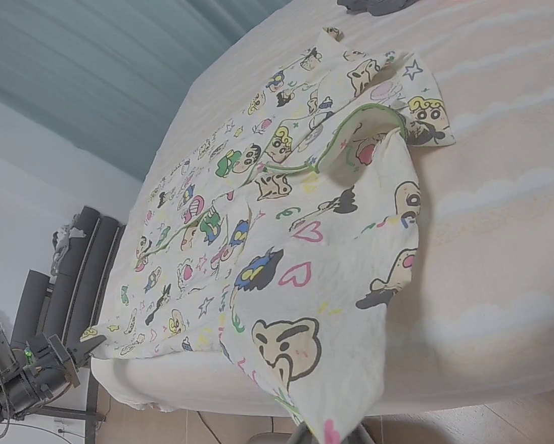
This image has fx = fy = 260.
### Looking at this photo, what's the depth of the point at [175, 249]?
Estimated at 15.9 inches.

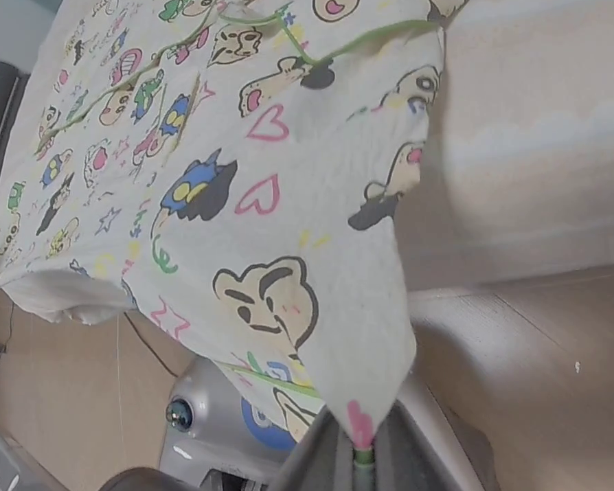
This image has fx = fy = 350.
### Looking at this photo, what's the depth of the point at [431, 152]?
Estimated at 6.6 inches.

